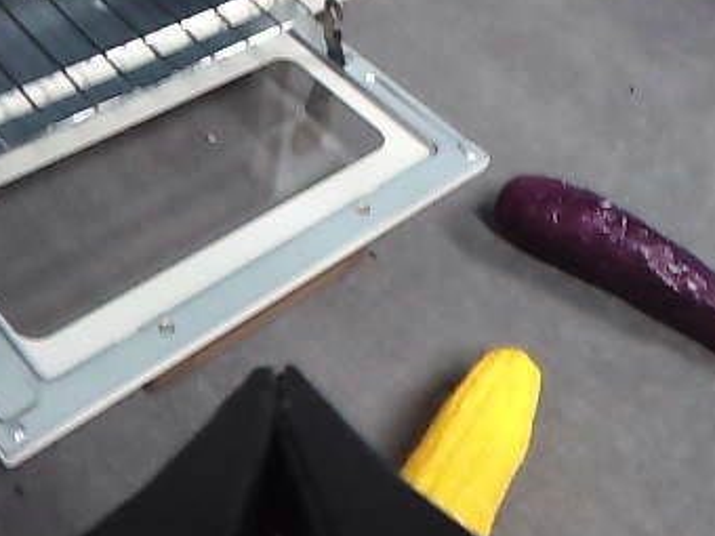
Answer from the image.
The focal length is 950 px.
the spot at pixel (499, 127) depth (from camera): 60.3 cm
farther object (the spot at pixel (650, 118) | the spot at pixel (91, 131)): The spot at pixel (650, 118)
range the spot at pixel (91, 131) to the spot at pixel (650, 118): 36.5 cm
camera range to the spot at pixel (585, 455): 47.2 cm
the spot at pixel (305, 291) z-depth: 49.4 cm
